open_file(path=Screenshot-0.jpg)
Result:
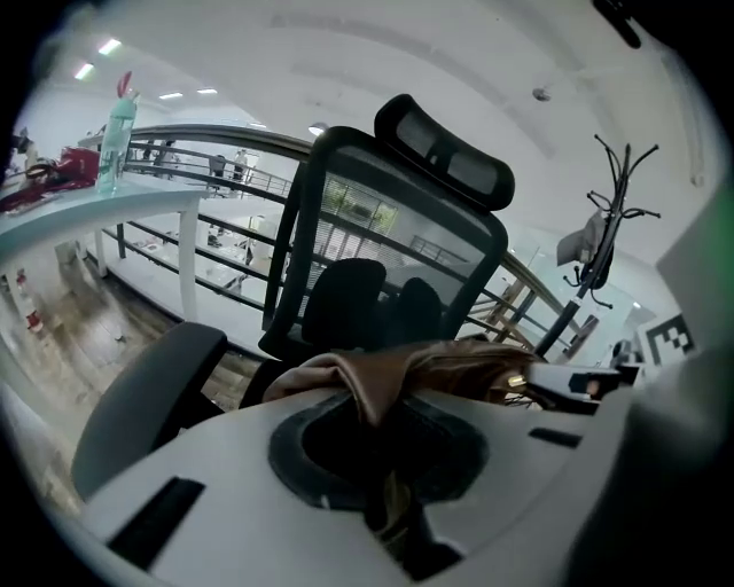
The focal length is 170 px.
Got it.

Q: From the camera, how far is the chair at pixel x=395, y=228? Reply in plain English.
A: The depth at the chair at pixel x=395, y=228 is 33.7 centimeters.
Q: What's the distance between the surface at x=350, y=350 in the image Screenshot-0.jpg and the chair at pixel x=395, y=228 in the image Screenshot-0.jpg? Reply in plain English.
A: Measured in 3D, the distance from the surface at x=350, y=350 in the image Screenshot-0.jpg to the chair at pixel x=395, y=228 in the image Screenshot-0.jpg is 28.5 centimeters.
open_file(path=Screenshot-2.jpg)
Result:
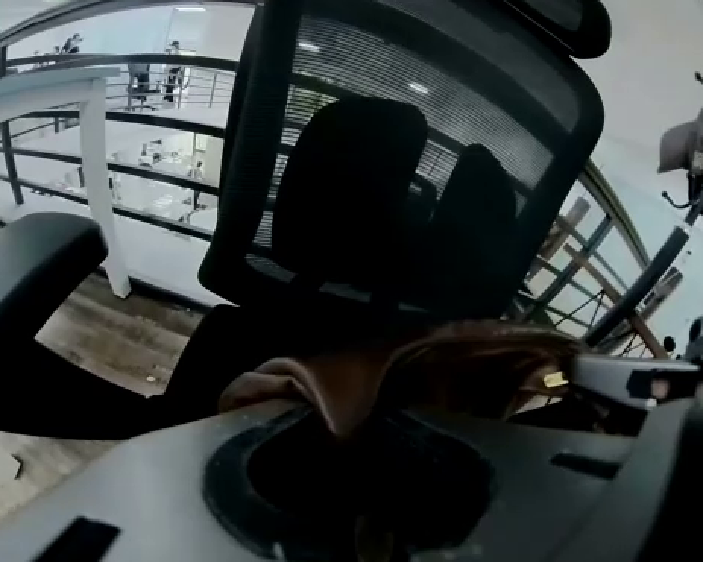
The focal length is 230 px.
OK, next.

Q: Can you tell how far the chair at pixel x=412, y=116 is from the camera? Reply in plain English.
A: From the lens, the chair at pixel x=412, y=116 is about 20.9 centimeters away.
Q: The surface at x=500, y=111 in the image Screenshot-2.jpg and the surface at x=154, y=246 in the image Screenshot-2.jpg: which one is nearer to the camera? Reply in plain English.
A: Depth-wise, of the surface at x=500, y=111 in the image Screenshot-2.jpg and the surface at x=154, y=246 in the image Screenshot-2.jpg, the nearer is the surface at x=500, y=111 in the image Screenshot-2.jpg.
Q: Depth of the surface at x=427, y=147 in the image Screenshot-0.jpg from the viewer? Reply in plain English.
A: From where the picture was taken, the surface at x=427, y=147 in the image Screenshot-0.jpg is about 30.1 centimeters away.
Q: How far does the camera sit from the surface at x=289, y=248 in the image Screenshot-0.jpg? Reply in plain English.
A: From where the picture was taken, the surface at x=289, y=248 in the image Screenshot-0.jpg is about 64.5 centimeters away.
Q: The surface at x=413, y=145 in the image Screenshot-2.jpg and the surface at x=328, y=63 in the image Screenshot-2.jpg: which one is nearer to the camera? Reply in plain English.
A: Comparing the surface at x=413, y=145 in the image Screenshot-2.jpg with the surface at x=328, y=63 in the image Screenshot-2.jpg, the nearer to the camera is the surface at x=328, y=63 in the image Screenshot-2.jpg.
